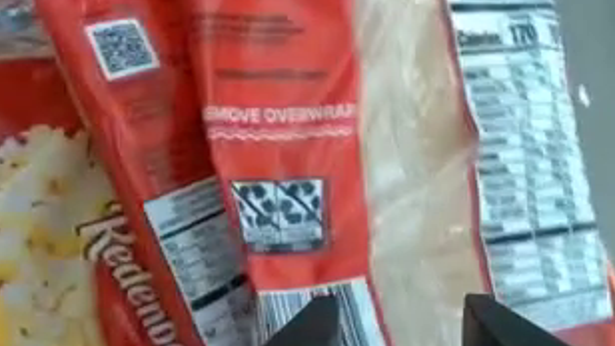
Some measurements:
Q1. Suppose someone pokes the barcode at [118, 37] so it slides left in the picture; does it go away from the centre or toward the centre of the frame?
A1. away from the centre

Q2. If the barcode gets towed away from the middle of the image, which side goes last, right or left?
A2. right

